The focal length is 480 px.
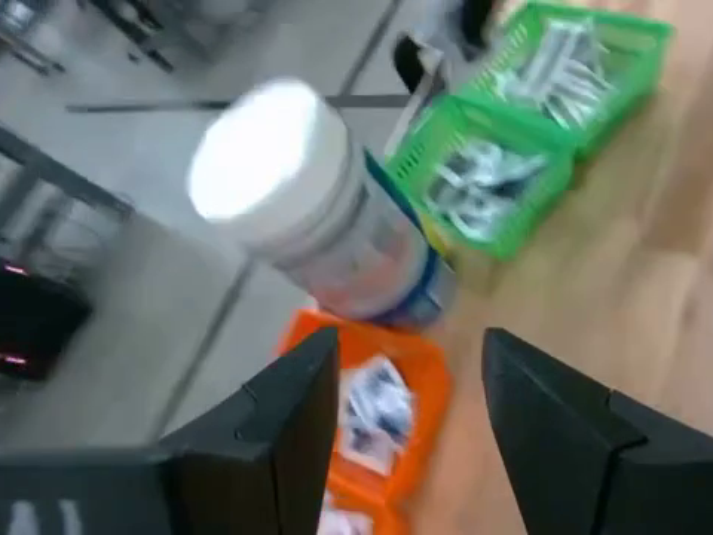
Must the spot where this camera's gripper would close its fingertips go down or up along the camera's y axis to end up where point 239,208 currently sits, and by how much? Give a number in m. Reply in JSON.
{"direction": "up", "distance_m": 0.053}

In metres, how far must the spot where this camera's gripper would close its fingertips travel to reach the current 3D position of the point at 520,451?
0.03

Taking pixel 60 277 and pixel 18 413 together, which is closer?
pixel 18 413

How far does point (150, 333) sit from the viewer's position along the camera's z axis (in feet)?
7.12

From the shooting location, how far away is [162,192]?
2767 mm

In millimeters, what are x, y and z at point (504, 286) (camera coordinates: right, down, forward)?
(122, 15, 393)

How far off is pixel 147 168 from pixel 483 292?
3038mm

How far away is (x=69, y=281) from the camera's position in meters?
2.74

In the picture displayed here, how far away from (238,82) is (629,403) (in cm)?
314.1

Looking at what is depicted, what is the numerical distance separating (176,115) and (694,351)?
3.36 m

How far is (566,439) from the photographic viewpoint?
0.07 meters

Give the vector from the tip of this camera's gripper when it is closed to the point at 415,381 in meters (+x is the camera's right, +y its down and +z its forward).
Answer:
(0.033, 0.072, 0.281)

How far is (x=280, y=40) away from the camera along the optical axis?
2.87 m

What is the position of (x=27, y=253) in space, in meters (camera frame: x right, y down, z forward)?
(-1.799, -0.077, 2.683)

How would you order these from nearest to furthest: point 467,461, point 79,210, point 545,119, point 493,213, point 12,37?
point 467,461 < point 545,119 < point 493,213 < point 79,210 < point 12,37

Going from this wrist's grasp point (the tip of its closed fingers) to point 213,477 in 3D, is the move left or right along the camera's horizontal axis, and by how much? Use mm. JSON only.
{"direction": "left", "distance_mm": 26}

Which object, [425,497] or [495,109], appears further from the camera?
[495,109]

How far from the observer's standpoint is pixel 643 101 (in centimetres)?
39.7

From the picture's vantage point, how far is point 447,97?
0.45 meters

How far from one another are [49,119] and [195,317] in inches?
147.53

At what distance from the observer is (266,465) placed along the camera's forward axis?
0.05 m

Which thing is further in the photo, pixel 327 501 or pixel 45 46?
pixel 45 46

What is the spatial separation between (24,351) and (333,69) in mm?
2057

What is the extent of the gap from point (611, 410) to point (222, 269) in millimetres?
2129

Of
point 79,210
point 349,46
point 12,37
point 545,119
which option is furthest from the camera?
point 12,37

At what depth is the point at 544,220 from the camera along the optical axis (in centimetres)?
40.0

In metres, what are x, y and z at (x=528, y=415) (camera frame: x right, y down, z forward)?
(0.030, 0.026, 0.081)
